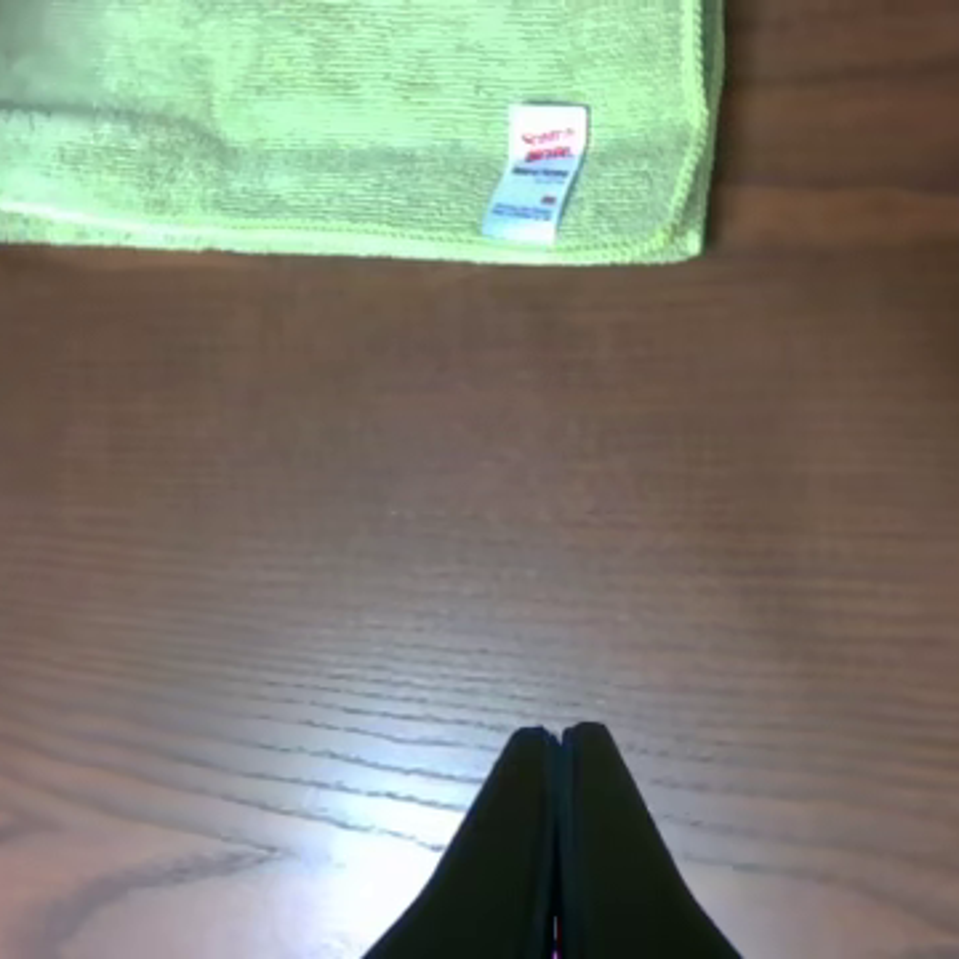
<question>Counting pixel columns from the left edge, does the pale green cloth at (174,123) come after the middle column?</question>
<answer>No.</answer>
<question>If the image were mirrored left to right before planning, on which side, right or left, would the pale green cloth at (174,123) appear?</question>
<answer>Right.</answer>
